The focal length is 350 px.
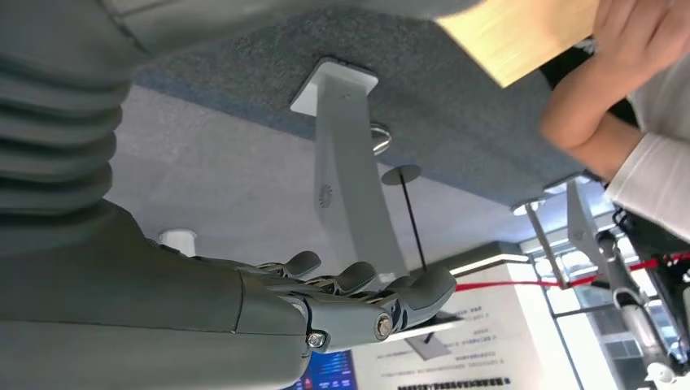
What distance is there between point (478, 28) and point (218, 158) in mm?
1758

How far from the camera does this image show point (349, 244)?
47.14 inches

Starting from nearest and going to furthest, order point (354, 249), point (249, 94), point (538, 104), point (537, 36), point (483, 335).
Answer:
point (537, 36) → point (354, 249) → point (249, 94) → point (538, 104) → point (483, 335)

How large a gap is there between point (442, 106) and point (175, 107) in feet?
4.20

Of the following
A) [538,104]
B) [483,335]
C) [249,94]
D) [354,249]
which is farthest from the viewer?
[483,335]

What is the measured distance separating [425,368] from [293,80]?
17.276 ft

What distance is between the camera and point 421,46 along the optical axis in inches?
55.68

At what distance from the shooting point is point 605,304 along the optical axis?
474.8 centimetres

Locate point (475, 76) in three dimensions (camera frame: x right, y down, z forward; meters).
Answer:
(0.619, -0.578, 1.642)

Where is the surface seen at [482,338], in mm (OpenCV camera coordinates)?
(1929, 1935, 4838)

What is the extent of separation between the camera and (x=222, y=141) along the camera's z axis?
1.79 metres

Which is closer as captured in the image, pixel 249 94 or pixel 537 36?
pixel 537 36

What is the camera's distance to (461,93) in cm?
174.8

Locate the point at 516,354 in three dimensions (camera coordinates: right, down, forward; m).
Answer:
(2.227, 2.012, 4.493)

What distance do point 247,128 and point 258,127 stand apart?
0.05m

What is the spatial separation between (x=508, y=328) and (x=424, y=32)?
14.580ft

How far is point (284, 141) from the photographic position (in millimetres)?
1887

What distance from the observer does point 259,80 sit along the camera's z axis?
1.44 metres

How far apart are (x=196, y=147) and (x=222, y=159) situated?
6.96 inches

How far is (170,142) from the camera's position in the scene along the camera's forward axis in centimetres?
173.5

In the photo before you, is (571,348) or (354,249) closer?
(354,249)

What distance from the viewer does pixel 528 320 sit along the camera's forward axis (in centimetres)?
451.8

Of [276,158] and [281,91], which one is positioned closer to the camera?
[281,91]
